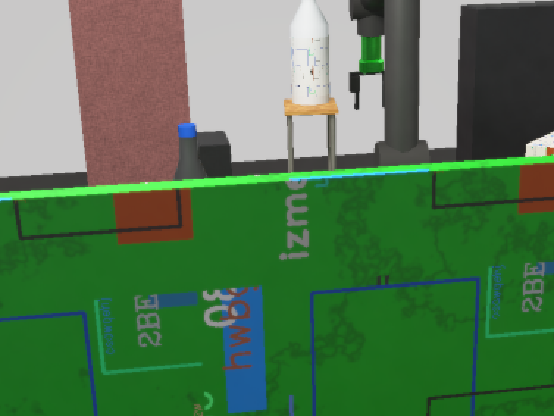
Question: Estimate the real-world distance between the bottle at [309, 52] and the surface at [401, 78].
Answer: Somewhere around 17 cm.

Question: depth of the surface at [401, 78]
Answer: About 150 cm.

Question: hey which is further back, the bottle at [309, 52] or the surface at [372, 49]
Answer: The surface at [372, 49] is deeper.

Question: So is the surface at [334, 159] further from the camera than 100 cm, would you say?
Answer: Yes.

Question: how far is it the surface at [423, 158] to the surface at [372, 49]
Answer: Roughly 42 cm.

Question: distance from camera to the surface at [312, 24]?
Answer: I'd estimate 155 cm.

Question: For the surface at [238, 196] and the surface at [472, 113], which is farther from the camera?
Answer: My answer is the surface at [472, 113].

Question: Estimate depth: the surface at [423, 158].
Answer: The camera is 153 cm from the surface at [423, 158].

